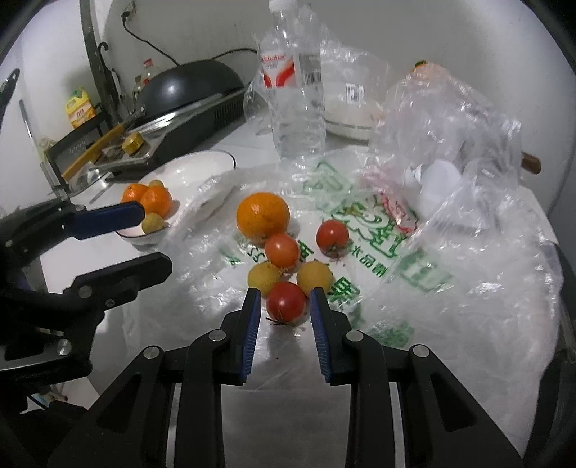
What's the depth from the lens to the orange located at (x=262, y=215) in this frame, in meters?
The orange located at (x=262, y=215) sits about 0.17 meters away.
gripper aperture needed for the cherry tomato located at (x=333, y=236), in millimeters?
Looks like 25 millimeters.
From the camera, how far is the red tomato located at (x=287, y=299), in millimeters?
About 131 millimeters.
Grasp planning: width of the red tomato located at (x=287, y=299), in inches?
Around 1 inch, I'd say.
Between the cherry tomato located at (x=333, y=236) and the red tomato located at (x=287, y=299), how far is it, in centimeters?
I get 6 centimeters.
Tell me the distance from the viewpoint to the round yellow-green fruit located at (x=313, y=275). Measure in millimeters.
144 millimeters from the camera.
